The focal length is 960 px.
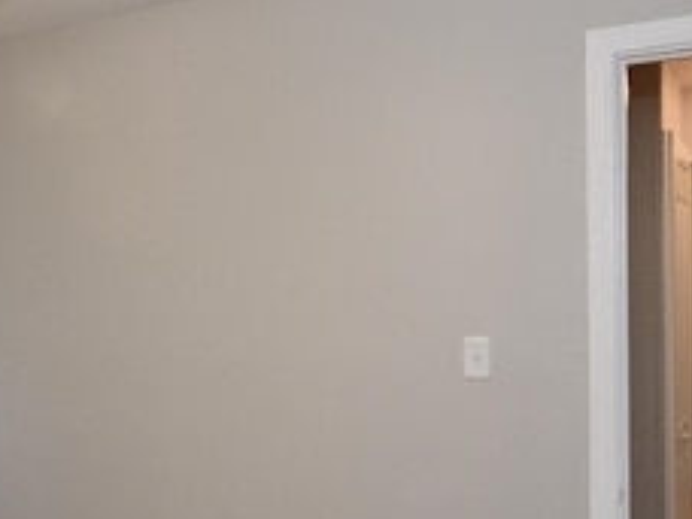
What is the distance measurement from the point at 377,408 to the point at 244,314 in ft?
1.85

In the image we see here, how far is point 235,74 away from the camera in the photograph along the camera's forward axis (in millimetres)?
3306

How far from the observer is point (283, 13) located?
3235 mm

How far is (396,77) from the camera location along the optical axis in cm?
307

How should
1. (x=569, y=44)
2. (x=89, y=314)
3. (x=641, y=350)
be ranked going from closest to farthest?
(x=569, y=44) → (x=89, y=314) → (x=641, y=350)

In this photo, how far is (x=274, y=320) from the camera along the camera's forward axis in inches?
127

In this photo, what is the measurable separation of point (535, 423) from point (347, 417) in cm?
58

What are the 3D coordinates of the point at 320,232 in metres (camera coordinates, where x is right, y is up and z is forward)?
(-0.10, 0.08, 3.16)

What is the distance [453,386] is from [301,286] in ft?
1.92

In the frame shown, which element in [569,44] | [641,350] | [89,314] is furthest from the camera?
[641,350]

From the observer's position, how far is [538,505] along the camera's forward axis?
2.85m

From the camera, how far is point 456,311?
9.73ft

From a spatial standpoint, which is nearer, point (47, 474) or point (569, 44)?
point (569, 44)

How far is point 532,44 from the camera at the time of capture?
2.93m

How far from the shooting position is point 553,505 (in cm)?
284

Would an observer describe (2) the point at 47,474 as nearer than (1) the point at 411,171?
No

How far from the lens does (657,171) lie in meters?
4.49

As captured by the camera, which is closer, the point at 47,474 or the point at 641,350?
the point at 47,474

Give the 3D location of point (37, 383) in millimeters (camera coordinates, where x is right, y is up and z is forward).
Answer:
(-1223, -494, 3643)

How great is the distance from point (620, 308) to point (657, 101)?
1964mm

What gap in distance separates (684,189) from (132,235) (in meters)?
2.87

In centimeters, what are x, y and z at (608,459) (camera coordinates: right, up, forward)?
(70, -56, 278)

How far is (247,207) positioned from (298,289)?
0.34m
